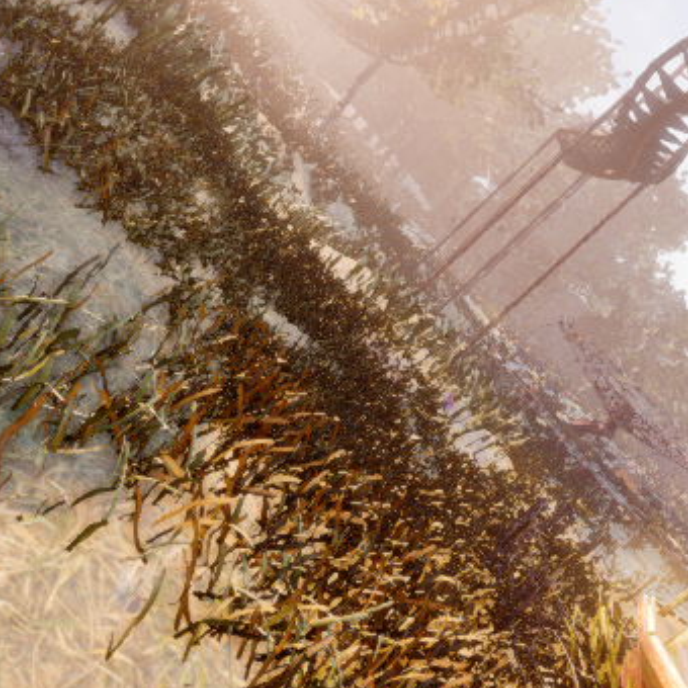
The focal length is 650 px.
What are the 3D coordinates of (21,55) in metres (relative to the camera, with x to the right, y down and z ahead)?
(-2.96, -2.68, 5.78)

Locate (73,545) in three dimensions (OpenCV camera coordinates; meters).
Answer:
(-0.98, 0.71, 2.51)

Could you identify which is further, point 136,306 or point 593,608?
point 593,608

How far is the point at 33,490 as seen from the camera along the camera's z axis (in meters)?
2.60

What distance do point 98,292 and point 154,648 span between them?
2.26m

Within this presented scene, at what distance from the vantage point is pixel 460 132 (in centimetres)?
7579

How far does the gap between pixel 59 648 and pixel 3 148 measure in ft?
11.4

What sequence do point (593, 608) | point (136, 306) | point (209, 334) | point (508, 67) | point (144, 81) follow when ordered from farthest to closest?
point (508, 67) > point (593, 608) > point (144, 81) > point (209, 334) > point (136, 306)

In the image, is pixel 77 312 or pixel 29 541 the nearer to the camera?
pixel 29 541

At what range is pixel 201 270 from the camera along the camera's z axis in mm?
6808

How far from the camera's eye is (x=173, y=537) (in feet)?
9.29

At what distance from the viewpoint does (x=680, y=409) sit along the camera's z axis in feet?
258

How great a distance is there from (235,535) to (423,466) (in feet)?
26.3

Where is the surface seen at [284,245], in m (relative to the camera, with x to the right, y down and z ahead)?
(-1.04, -1.81, 11.41)

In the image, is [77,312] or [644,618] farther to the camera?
[644,618]

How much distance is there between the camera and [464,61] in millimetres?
35611

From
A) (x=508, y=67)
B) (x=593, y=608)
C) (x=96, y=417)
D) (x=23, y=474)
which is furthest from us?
(x=508, y=67)

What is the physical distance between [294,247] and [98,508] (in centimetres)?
921

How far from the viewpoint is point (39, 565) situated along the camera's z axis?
240 centimetres

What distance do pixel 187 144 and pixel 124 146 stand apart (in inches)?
70.0

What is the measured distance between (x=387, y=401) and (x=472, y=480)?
11.7 feet

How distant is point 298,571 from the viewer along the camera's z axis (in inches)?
126

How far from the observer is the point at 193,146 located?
9.30 metres
